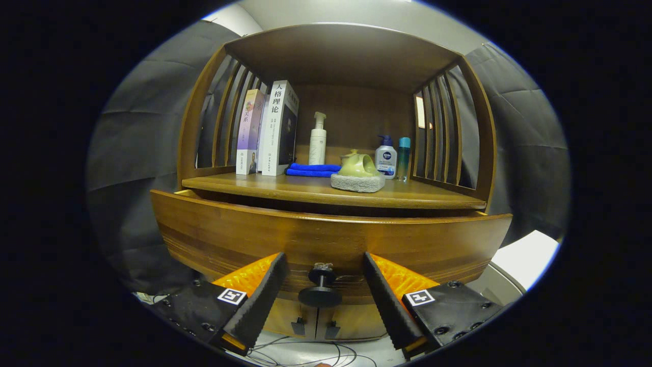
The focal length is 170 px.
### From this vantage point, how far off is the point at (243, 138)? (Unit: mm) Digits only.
325

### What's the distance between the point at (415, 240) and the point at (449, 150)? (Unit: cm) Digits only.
30.3

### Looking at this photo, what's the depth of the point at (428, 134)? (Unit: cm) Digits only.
39.8

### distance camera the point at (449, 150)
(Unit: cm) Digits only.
30.7

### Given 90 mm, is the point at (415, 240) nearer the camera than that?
No.

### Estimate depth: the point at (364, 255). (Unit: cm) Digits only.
13.9

